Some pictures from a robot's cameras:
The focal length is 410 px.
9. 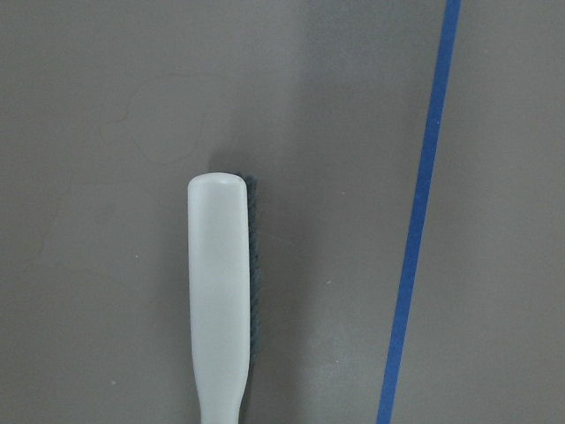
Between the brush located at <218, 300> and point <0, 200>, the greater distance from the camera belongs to point <0, 200>.
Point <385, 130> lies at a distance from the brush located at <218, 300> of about 0.17m.
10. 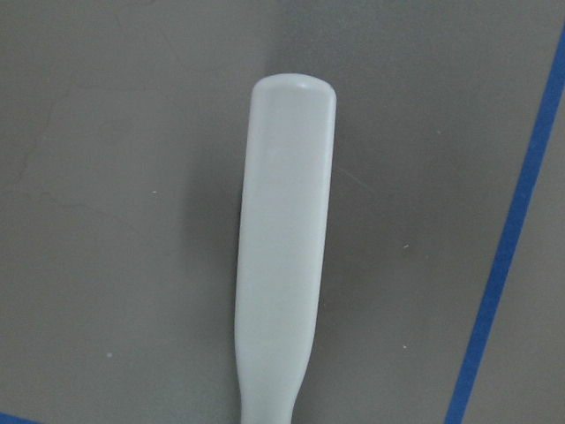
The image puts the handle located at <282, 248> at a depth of 0.20m.
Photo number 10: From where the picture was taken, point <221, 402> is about 0.25m away.
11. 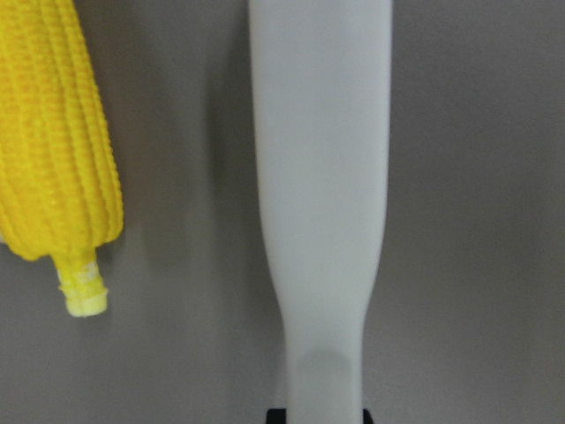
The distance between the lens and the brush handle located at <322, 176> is 0.13m.
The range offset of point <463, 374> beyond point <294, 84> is 0.09m.
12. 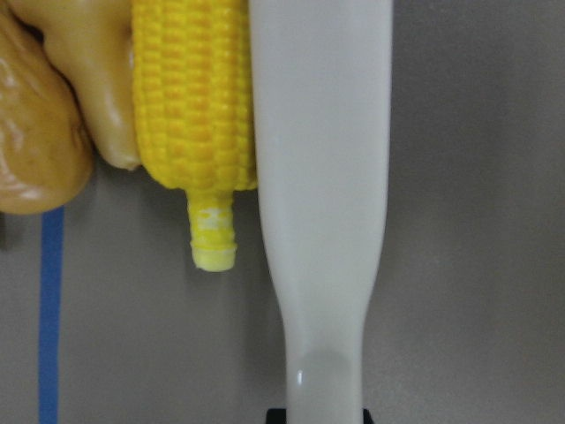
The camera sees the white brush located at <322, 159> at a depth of 0.12m.
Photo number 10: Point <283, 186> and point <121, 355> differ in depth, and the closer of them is point <283, 186>.
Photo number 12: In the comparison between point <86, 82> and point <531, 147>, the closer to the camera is point <86, 82>.
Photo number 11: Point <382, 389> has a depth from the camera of 0.22m.
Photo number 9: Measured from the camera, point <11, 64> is 0.32m away.
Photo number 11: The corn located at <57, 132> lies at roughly 0.17m from the camera.
